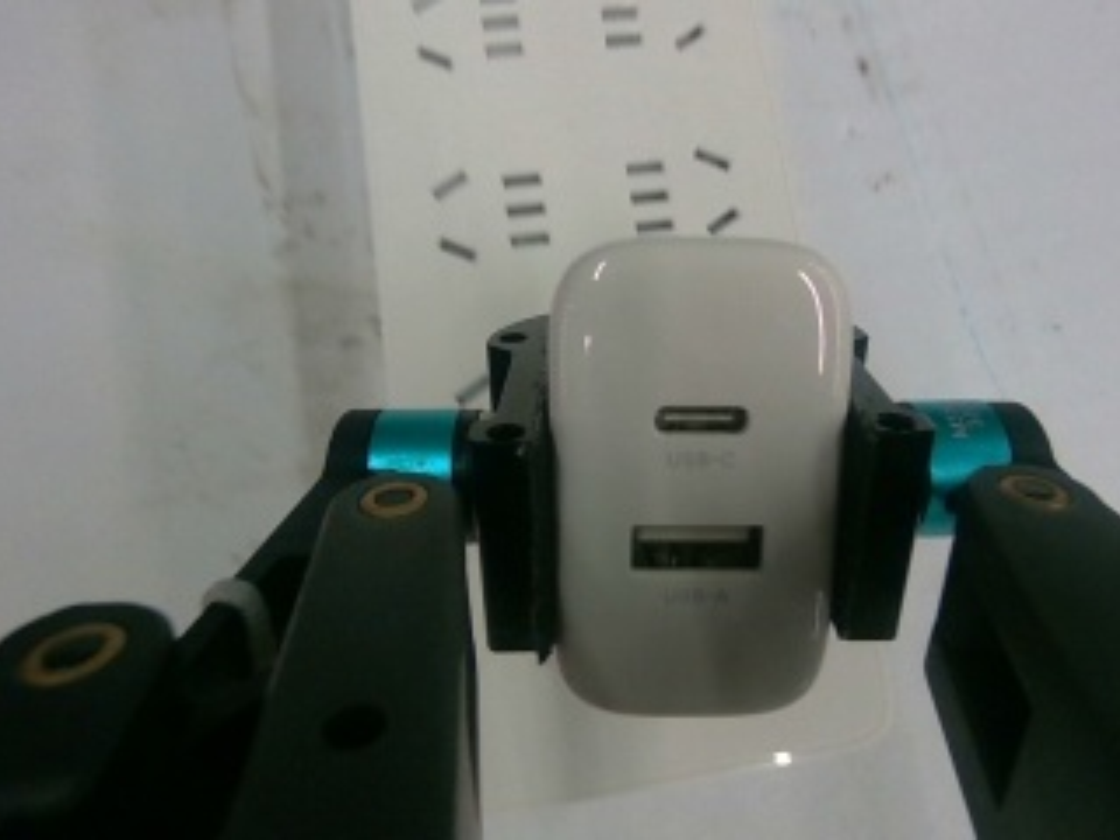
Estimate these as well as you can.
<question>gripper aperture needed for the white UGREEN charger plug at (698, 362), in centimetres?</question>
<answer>3.4cm</answer>
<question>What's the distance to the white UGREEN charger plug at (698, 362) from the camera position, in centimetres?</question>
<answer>8.9cm</answer>
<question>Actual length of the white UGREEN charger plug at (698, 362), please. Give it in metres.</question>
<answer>0.059m</answer>
